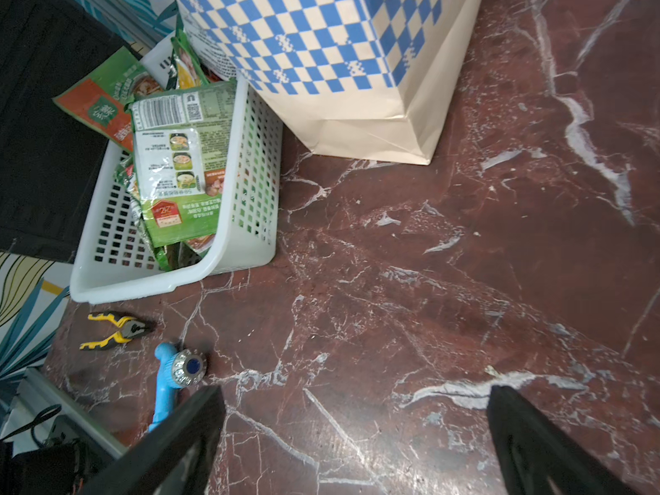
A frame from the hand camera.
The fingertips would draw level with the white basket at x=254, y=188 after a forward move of 9 inches.
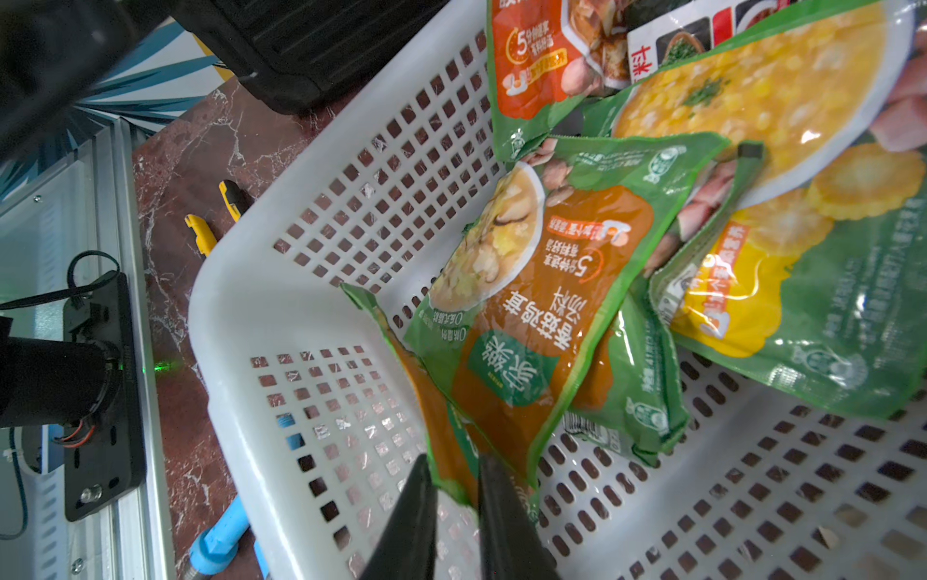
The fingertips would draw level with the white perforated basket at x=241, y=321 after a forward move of 3 inches.
